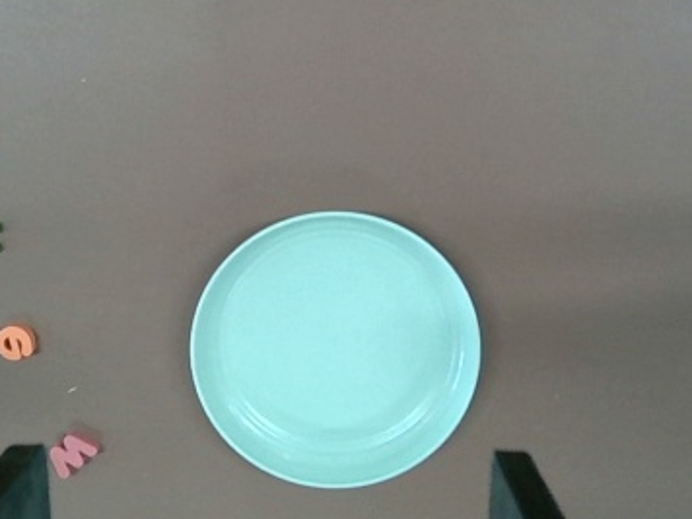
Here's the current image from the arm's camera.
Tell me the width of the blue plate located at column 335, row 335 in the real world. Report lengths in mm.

198 mm.

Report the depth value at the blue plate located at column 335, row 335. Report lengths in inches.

21.1 in.

